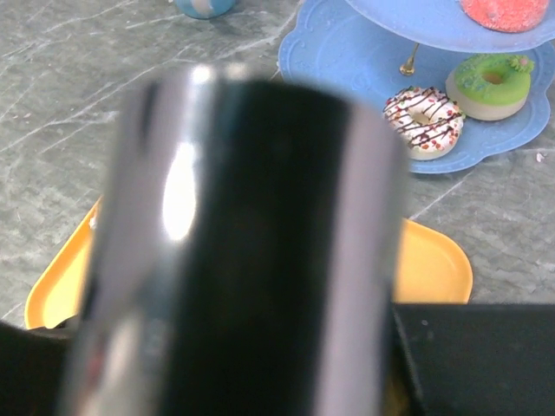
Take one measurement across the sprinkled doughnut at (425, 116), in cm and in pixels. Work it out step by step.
Physical span ~ 6.7 cm
Edges: (407, 88), (447, 152)
Span in pixels = sqrt((447 - 407)**2 + (152 - 88)**2) = 75 px
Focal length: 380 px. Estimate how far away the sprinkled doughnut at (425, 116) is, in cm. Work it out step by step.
Distance = focal length * physical span / span in pixels = 380 * 6.7 / 75 = 33.9 cm
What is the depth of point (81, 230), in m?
0.326
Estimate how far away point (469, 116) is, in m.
0.342
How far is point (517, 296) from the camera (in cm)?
29.0
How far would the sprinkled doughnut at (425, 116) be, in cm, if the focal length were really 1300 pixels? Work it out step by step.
Distance = focal length * physical span / span in pixels = 1300 * 6.7 / 75 = 116.1 cm
